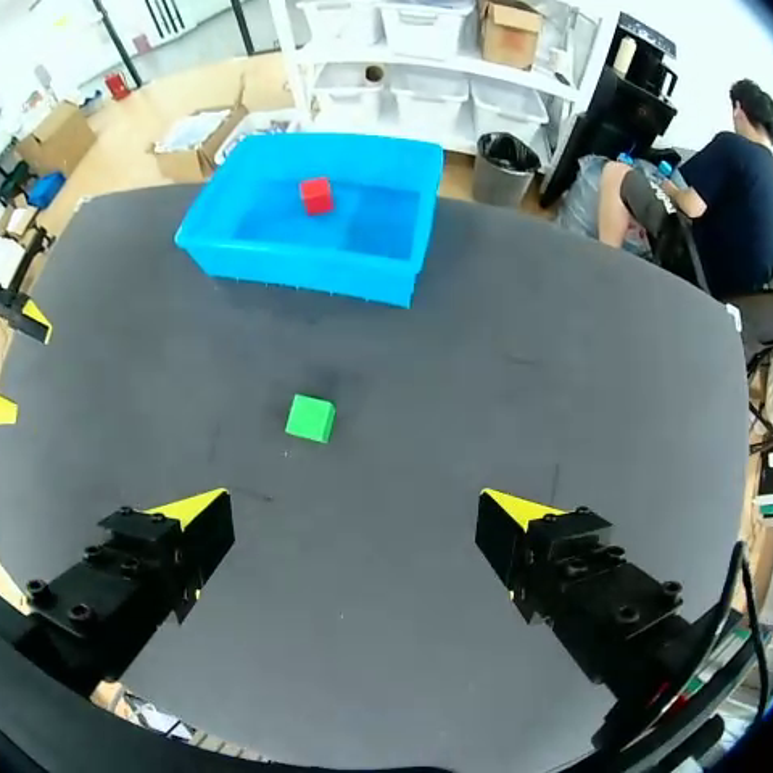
> If a loop walks image rows from top to bottom, which of the small red cube at x=318, y=202 or the green cube at x=311, y=417 does it hit last?
the green cube
> Suppose the left side of the image were blacked out. Would the part of the blue plastic box at x=247, y=229 be hidden?
yes
> In a largest-first ranking, would it be wrong to place the green cube at x=311, y=417 behind the blue plastic box at x=247, y=229?
no
> Suppose the left side of the image were blacked out. Would the part of the blue plastic box at x=247, y=229 be hidden?
yes
